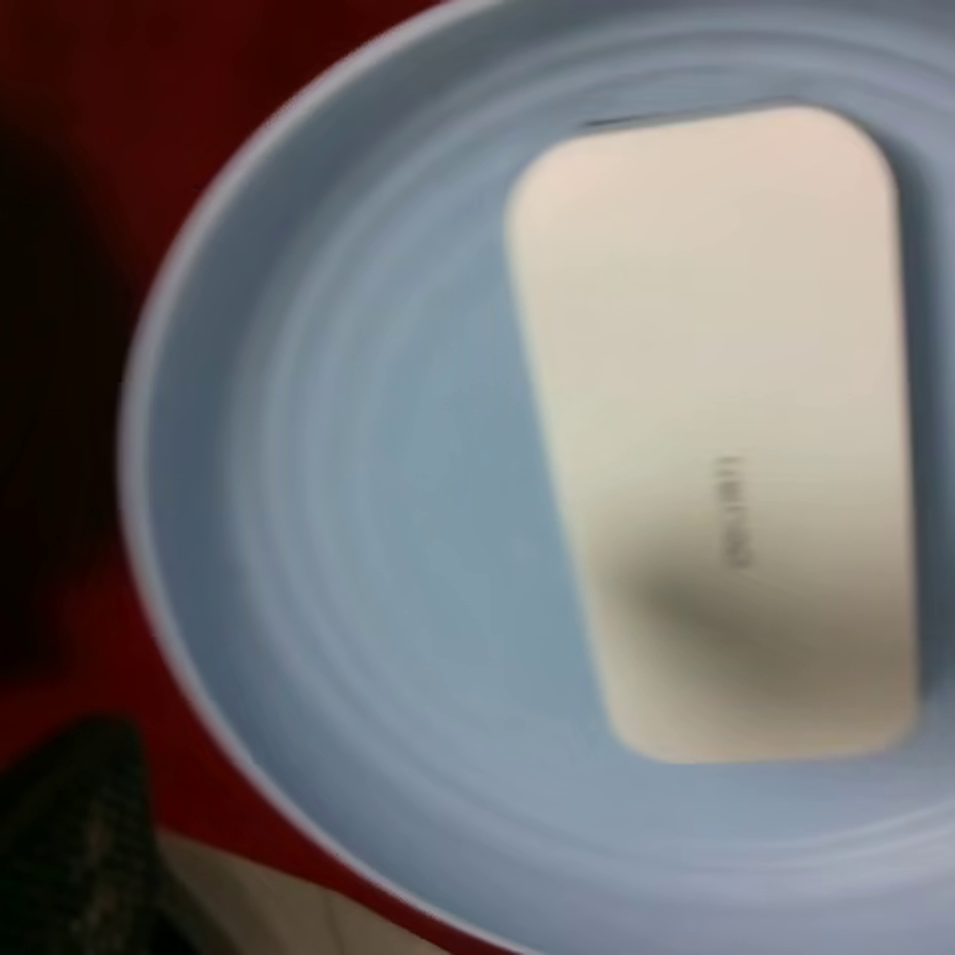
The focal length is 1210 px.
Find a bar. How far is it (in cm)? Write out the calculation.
Position in the image: (725, 430)
Endpoints: (548, 451), (907, 424)
Apparent size = sqrt((907 - 548)^2 + (451 - 424)^2) = 360 px
Actual size ≈ 6.1 cm
Depth = focal length * actual size / apparent size = 1210 * 6.1 / 360 = 20.5 cm
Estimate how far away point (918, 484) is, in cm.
23.4
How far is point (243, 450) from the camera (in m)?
0.237
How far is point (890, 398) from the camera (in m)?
0.202
